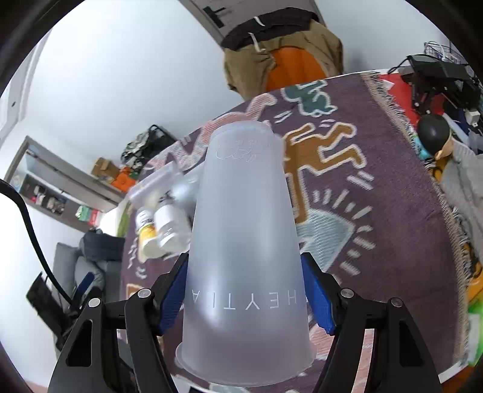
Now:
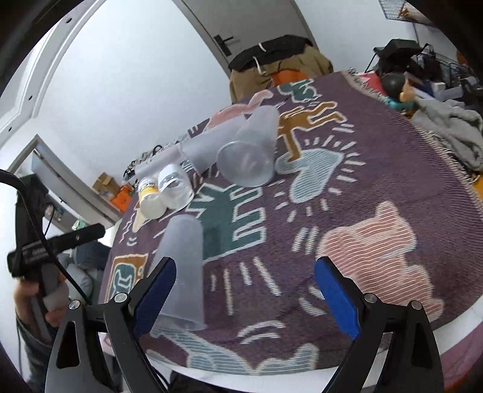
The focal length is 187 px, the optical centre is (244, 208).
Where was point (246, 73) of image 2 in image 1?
[242, 52]
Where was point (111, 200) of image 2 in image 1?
[111, 183]
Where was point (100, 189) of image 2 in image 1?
[99, 175]
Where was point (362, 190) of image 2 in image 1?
[361, 284]
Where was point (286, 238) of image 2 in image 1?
hidden
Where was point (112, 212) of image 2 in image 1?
[113, 194]
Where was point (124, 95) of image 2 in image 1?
[110, 80]
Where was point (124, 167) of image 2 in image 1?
[121, 150]
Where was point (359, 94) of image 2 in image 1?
[383, 117]
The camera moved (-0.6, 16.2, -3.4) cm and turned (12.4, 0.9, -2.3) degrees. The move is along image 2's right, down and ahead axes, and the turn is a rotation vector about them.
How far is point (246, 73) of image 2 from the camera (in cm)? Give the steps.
In image 1: (242, 52)
Lens distortion: too large to triangulate
Depth by eye ~ 85.4 cm
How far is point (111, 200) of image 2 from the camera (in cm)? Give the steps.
In image 1: (111, 183)
Lens distortion: too large to triangulate
Depth by eye ~ 234.9 cm
